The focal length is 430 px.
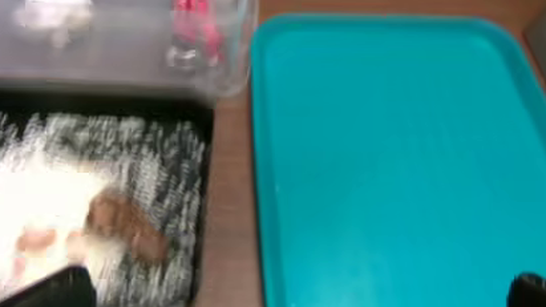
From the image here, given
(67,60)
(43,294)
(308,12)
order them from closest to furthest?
(43,294), (67,60), (308,12)

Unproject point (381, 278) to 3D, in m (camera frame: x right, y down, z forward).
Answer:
(0.086, 0.098, 0.337)

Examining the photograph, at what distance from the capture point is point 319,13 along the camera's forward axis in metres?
0.459

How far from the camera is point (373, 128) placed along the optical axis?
40.7cm

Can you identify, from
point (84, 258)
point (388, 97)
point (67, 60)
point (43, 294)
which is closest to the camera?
point (43, 294)

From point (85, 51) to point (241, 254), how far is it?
0.211 metres

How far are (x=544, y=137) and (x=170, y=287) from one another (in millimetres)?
375

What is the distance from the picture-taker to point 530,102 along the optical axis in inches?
17.00

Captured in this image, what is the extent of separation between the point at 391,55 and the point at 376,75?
1.42 inches

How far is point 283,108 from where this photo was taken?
16.18 inches

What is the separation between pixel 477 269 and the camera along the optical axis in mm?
345

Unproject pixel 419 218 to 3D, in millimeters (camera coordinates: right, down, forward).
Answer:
(125, 56, 364)

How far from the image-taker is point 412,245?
351mm

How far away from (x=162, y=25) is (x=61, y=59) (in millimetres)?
108

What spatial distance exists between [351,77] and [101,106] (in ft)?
0.781

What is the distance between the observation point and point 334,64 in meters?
0.443

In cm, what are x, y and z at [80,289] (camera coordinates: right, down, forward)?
(-4.0, 2.8, 9.4)

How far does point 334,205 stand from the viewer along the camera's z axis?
365 millimetres

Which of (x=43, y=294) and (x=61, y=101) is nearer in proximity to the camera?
(x=43, y=294)

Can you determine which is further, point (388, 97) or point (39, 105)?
point (388, 97)

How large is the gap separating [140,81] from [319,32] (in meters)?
0.195

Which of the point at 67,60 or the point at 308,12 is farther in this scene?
the point at 308,12

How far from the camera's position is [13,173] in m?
0.357
